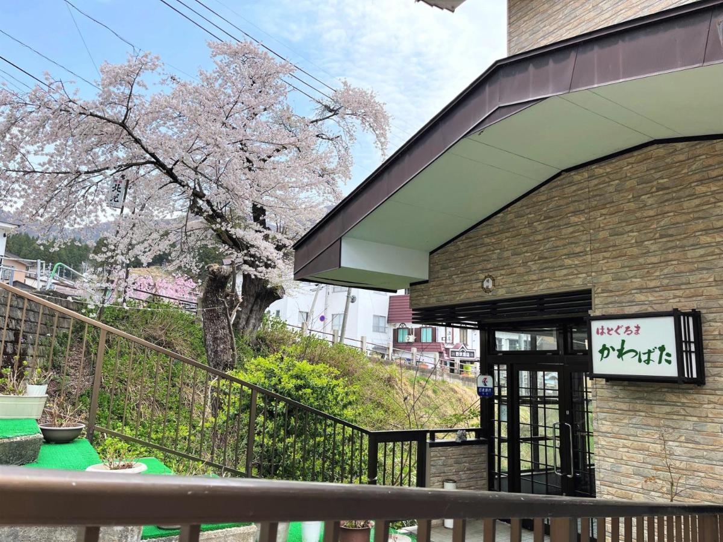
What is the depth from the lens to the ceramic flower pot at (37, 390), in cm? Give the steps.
Edges: (26, 390), (46, 391)
Real size across the view ≈ 17.8 cm
Apparent size = sqrt((46 - 26)^2 + (391 - 390)^2) = 20 px
Focal length ≈ 500 px
Distance from the camera = focal length * real size / apparent size = 500 * 17.8 / 20 = 445.0 cm
